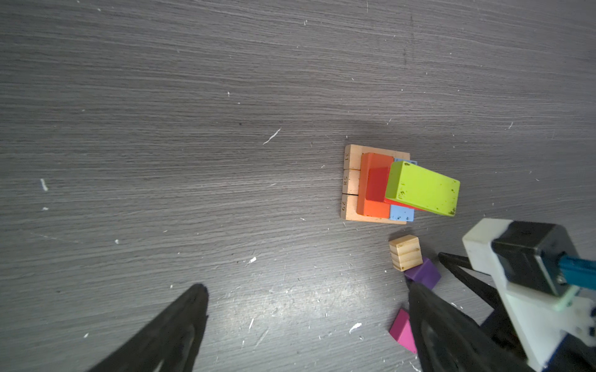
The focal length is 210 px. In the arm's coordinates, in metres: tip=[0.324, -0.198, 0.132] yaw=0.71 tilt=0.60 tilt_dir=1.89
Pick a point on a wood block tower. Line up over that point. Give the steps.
Wood block tower: pixel (375, 189)
Spot straight below the gripper: (271, 242)
Error right in the image: about 0.088 m
Error up in the image: about 0.049 m
Image right, in the arm's axes = (cos(yaw), sin(yaw)) = (cos(0.71), sin(0.71)) = (0.758, 0.652)
Image up, in the arm's axes = (-sin(yaw), cos(yaw)) = (-0.652, 0.758)
Move = error right * image right + error up * image up = 0.088 * (0.758, 0.652) + 0.049 * (-0.652, 0.758) = (0.035, 0.095) m
Target = tip + move = (0.324, -0.198) + (0.035, 0.095) = (0.359, -0.103) m
Distance to move = sqrt(0.035^2 + 0.095^2) = 0.101 m
Already lined up (within 0.02 m)? 0.101 >= 0.02, so no
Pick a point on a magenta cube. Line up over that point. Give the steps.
Magenta cube: pixel (402, 331)
Spot straight below the gripper: (271, 242)
Error right in the image: about 0.141 m
Error up in the image: about -0.096 m
Image right, in the arm's axes = (cos(yaw), sin(yaw)) = (cos(0.71), sin(0.71)) = (0.758, 0.652)
Image up, in the arm's axes = (-sin(yaw), cos(yaw)) = (-0.652, 0.758)
Move = error right * image right + error up * image up = 0.141 * (0.758, 0.652) + (-0.096) * (-0.652, 0.758) = (0.169, 0.019) m
Target = tip + move = (0.324, -0.198) + (0.169, 0.019) = (0.493, -0.179) m
Distance to move = sqrt(0.169^2 + 0.019^2) = 0.170 m
Already lined up (within 0.02 m)? 0.170 >= 0.02, so no
